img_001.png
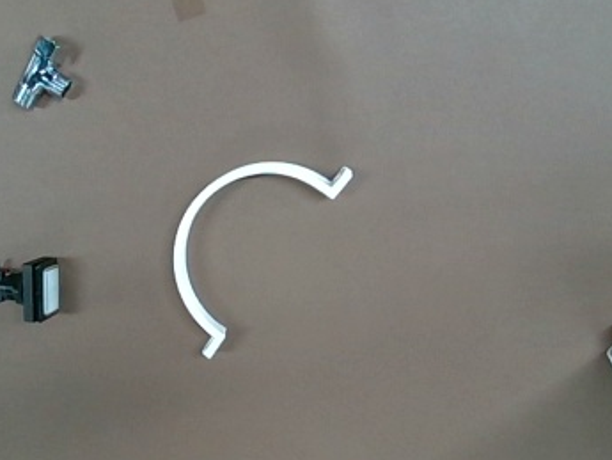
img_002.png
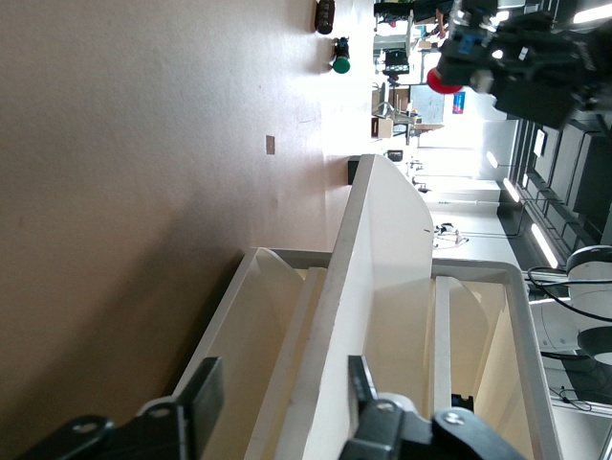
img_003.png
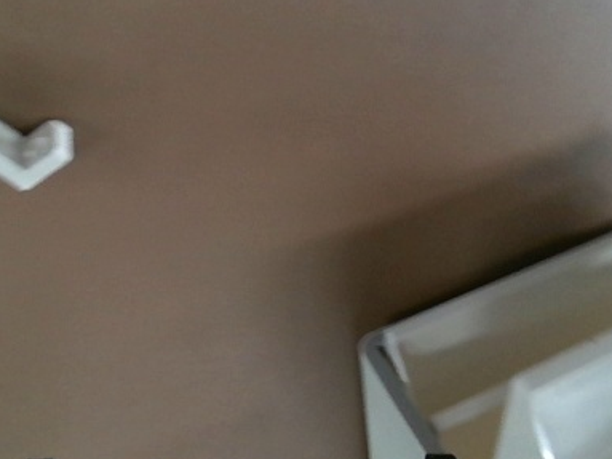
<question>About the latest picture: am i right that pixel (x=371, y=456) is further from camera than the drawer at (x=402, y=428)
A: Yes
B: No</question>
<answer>A: Yes</answer>
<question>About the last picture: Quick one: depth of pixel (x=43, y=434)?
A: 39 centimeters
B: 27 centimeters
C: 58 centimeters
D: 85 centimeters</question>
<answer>A: 39 centimeters</answer>
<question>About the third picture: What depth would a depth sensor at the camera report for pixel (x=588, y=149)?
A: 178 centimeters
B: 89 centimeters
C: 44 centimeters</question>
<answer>C: 44 centimeters</answer>
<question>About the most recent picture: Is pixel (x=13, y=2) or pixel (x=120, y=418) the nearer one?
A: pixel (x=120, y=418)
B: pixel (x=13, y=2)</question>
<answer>B: pixel (x=13, y=2)</answer>
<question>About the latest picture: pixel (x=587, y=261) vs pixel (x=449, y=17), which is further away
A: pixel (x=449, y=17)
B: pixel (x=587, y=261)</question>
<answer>B: pixel (x=587, y=261)</answer>
